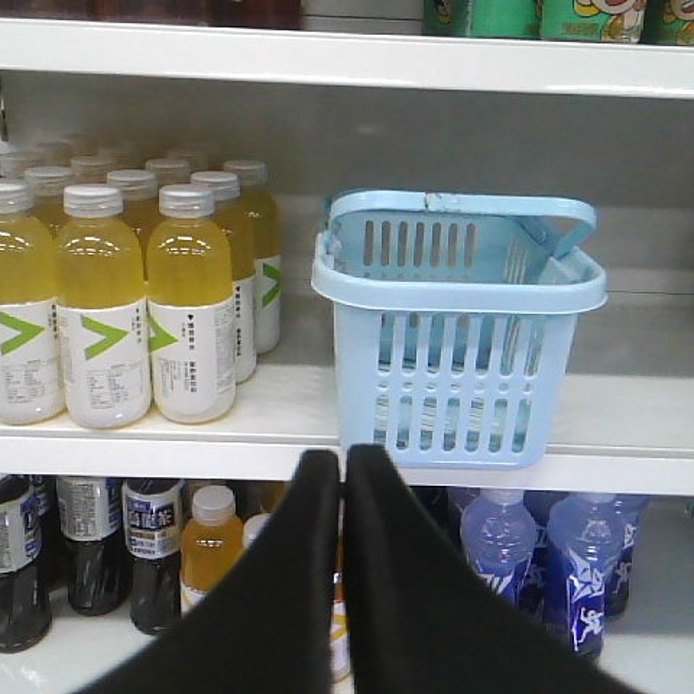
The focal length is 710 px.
### By how much should the gripper move forward to bring its tips level with the basket in inches? Leave out the unit.
13.2

### how far left-right is the basket relative to the hand
Measure in inches. Leave out the unit. Count left as positive.
-3.2

